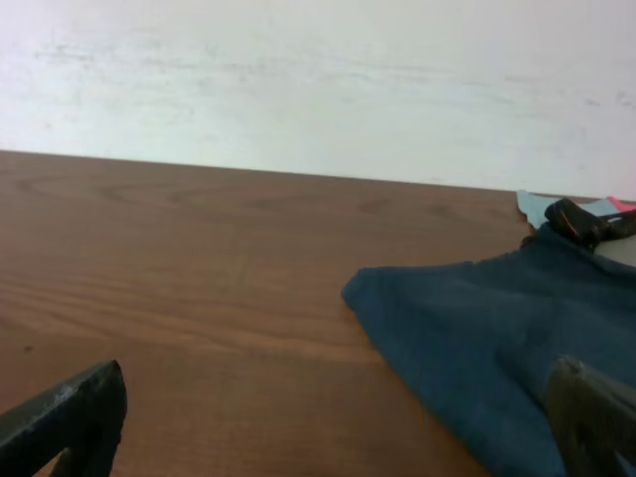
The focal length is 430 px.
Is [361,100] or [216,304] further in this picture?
[361,100]

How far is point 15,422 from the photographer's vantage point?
0.226 feet

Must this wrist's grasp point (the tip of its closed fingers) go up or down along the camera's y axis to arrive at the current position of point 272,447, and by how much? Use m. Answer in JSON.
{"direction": "down", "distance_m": 0.093}

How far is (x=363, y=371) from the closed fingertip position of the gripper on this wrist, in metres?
0.23

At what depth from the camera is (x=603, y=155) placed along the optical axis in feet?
1.84

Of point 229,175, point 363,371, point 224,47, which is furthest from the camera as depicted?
point 229,175

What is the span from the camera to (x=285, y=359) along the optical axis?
32.2 cm

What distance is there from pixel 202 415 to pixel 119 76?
0.49 m

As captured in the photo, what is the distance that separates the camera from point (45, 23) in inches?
22.03

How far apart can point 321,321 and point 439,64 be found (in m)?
0.36

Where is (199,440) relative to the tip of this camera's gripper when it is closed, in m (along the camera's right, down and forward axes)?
(-0.075, 0.089, 0.170)

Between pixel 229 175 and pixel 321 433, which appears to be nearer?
pixel 321 433

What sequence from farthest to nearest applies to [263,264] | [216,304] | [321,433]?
[263,264] → [216,304] → [321,433]

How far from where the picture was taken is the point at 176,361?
318 mm

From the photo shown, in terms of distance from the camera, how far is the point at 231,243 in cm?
45.8

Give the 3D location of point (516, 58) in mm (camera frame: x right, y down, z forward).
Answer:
(243, -220, 516)

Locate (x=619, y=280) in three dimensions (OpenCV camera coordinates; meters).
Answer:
(0.260, 0.036, 0.359)

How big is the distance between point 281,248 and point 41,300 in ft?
0.72

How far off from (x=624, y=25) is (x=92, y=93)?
0.68m

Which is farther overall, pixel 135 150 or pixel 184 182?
pixel 135 150

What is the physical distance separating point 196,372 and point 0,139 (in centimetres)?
56.9

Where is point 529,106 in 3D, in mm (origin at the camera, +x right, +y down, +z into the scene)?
(272, -170, 542)

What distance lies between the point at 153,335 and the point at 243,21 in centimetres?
39.5

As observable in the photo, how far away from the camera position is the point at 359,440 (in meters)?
0.27

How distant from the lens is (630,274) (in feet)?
1.17

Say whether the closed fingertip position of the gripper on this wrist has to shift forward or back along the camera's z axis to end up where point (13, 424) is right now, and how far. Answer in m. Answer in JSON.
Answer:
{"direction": "back", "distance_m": 0.027}

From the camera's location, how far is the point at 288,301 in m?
0.38
